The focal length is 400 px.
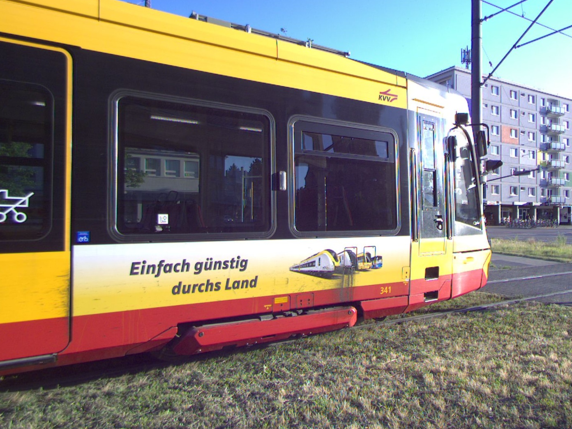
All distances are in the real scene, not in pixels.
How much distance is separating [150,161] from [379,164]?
264cm

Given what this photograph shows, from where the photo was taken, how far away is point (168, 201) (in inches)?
148

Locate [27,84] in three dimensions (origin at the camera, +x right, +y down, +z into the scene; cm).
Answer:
(-201, -98, 330)

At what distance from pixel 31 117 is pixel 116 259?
1240 millimetres

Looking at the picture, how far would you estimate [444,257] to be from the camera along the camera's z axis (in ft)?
18.0

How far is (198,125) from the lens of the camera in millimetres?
6022

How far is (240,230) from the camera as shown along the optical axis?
13.4 feet

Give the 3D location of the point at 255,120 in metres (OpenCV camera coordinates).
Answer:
(-0.30, -0.92, 4.13)

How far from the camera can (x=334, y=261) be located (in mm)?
4539

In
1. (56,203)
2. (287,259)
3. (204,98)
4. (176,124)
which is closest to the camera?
(56,203)

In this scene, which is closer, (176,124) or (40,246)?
(40,246)

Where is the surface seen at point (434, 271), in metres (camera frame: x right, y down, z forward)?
(2.01, 0.74, 5.36)

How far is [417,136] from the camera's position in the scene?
21.5 ft

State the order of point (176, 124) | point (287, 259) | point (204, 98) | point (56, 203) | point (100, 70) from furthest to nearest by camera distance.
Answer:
1. point (176, 124)
2. point (287, 259)
3. point (204, 98)
4. point (100, 70)
5. point (56, 203)

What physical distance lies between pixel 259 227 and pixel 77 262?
1.59 metres

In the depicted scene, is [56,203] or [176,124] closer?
[56,203]

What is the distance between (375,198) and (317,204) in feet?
3.09

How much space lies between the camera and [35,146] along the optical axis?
3249mm

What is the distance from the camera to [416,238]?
5.12m

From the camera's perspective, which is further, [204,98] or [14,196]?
[204,98]

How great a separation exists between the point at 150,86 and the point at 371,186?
300 centimetres

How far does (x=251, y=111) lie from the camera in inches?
162

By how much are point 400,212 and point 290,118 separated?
5.94 feet
